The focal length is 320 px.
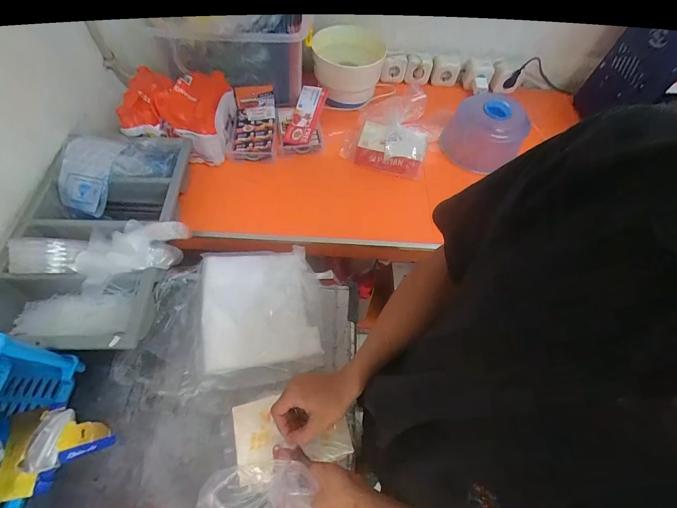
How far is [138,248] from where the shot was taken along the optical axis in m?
0.595

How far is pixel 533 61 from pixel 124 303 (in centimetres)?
133.4

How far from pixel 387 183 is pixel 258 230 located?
46.4 centimetres

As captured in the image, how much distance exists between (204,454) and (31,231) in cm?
54.3

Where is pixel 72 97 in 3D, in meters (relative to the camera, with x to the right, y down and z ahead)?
(-0.657, -0.387, 0.785)

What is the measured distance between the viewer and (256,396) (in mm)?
567

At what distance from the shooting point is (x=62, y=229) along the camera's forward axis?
0.634m

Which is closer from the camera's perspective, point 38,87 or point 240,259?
point 240,259

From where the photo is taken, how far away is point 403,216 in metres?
1.062

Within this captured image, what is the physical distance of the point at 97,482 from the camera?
1.679 ft

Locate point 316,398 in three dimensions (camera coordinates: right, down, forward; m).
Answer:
(-0.030, 0.196, 0.429)

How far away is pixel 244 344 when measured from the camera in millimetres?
598

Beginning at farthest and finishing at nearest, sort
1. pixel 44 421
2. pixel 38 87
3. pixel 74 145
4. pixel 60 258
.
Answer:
pixel 38 87 > pixel 74 145 > pixel 60 258 > pixel 44 421

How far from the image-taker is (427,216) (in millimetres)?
1049

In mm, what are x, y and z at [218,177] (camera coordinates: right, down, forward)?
(-337, -215, 890)

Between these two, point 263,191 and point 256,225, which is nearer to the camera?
point 263,191

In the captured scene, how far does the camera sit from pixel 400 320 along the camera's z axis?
0.442 meters

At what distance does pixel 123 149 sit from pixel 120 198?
0.359 feet

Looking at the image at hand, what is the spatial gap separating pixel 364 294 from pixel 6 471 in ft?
3.054

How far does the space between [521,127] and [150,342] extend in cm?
102.7

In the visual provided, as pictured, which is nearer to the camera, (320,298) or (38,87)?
(320,298)

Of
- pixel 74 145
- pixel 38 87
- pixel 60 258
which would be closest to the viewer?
pixel 60 258

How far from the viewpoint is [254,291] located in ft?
2.096
